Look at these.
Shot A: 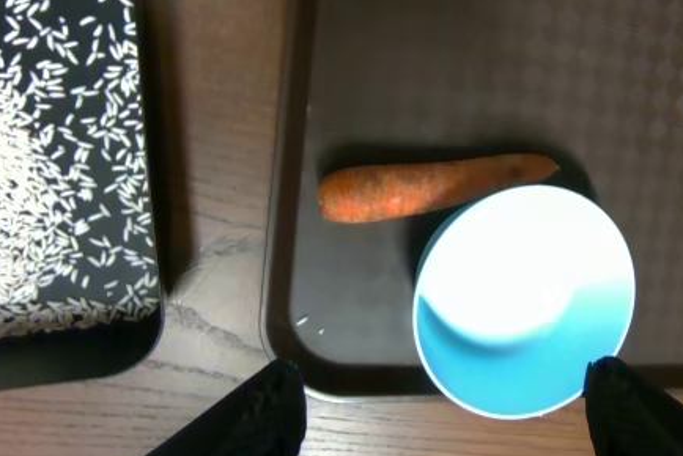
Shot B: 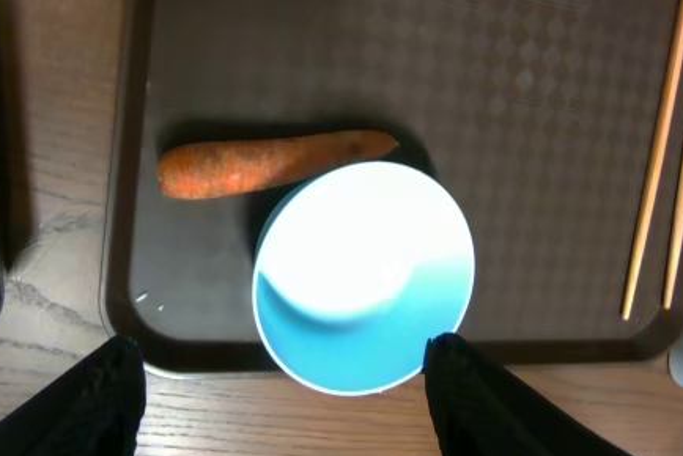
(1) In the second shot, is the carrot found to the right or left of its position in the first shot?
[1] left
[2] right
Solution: [1] left
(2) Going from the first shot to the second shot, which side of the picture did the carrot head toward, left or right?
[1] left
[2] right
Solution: [1] left
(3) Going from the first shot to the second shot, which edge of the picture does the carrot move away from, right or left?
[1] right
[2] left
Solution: [1] right
